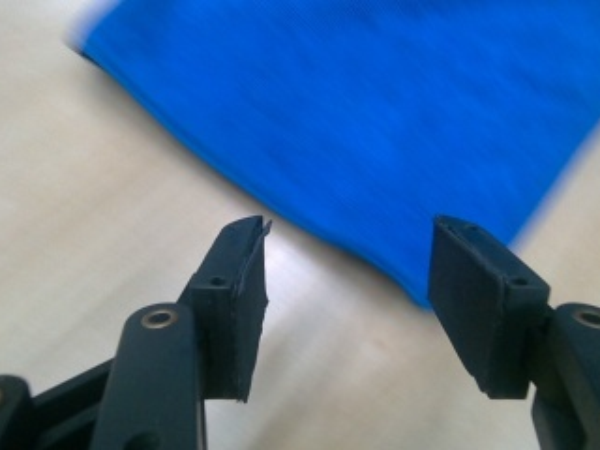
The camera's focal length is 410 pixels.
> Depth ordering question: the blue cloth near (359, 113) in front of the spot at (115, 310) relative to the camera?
nope
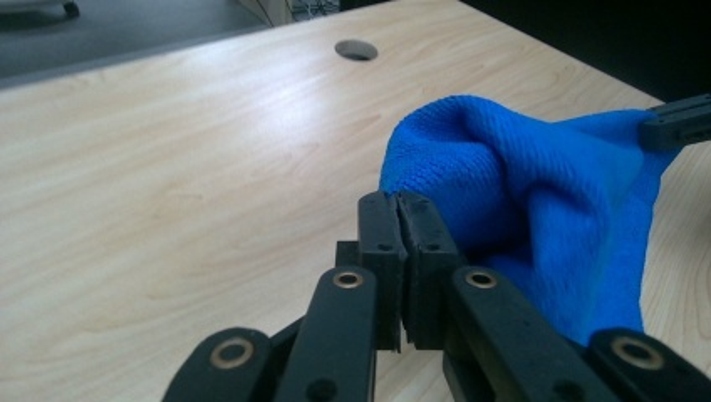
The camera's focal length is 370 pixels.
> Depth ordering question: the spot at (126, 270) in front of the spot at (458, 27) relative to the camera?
yep
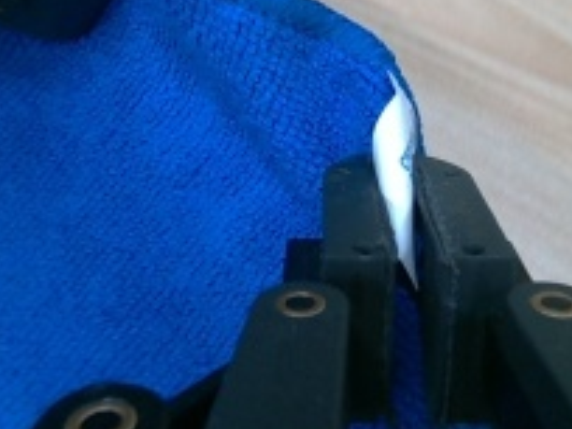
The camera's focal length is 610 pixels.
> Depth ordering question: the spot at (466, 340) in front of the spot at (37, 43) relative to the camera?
yep
